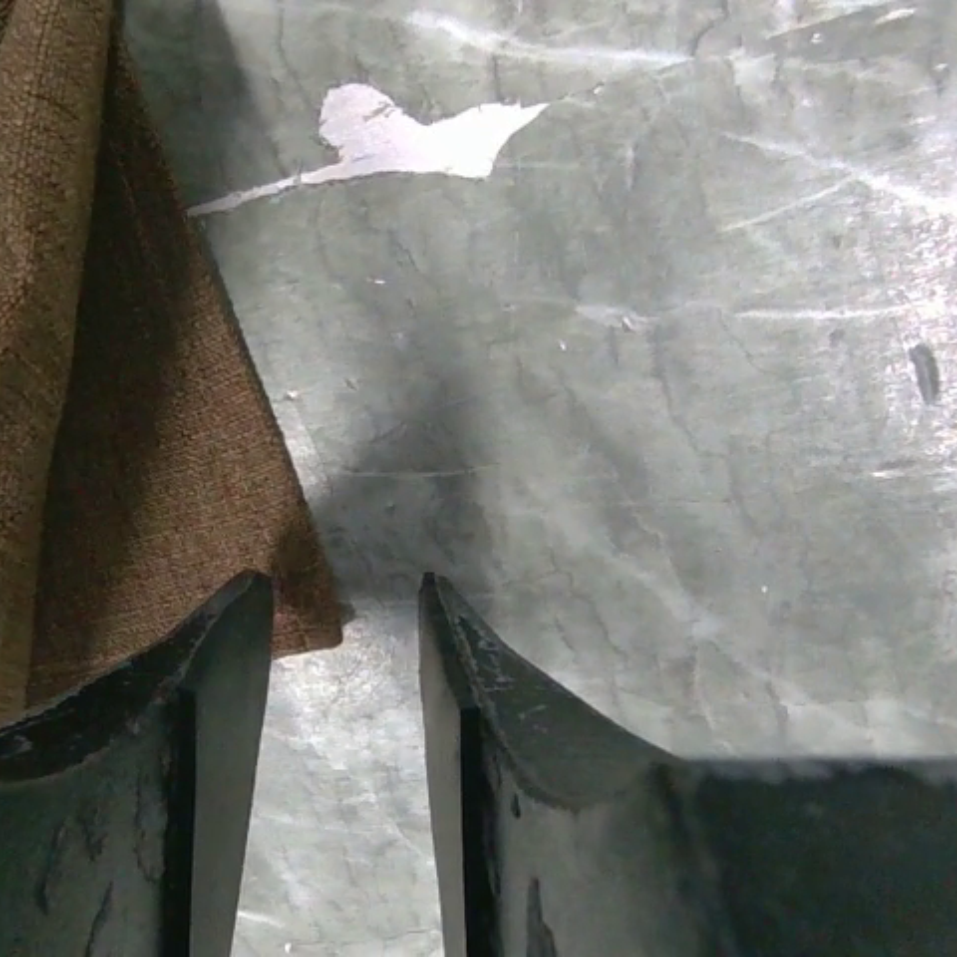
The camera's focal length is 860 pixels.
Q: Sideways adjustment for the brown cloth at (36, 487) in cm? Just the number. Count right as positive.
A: -4.6
